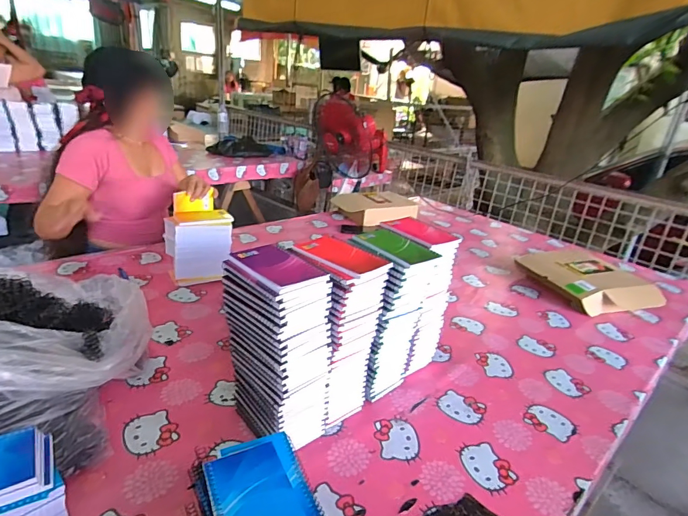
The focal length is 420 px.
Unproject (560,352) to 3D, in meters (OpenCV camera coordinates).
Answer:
(0.522, 0.227, 1.012)

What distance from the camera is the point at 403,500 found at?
59.4 centimetres

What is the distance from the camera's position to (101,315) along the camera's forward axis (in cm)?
78.2

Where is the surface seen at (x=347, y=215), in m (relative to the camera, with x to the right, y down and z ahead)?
(0.013, -0.176, 1.744)

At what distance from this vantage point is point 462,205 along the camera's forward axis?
2184mm

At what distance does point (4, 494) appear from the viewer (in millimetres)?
417

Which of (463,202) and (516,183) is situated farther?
(463,202)

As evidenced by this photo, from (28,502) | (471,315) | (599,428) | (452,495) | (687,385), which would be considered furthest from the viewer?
(687,385)

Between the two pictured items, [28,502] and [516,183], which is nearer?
[28,502]

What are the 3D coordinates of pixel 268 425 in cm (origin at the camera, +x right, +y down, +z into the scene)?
(-11.0, 24.6, 61.6)

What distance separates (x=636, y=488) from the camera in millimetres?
1850

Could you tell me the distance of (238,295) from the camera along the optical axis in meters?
0.583

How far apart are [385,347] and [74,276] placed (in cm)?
88.4

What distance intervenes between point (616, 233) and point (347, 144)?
1330 millimetres

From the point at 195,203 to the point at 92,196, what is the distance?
284 millimetres

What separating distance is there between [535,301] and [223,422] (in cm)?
96.8

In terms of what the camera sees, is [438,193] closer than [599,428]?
No

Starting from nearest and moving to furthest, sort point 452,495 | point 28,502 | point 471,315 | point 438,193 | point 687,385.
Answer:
point 28,502 → point 452,495 → point 471,315 → point 687,385 → point 438,193

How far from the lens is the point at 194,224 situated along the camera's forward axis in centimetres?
106.5

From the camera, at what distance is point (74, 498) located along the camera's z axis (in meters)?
0.542

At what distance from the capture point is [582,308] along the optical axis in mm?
1206

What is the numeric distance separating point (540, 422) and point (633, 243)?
1.356 metres

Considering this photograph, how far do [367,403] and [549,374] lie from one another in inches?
17.13
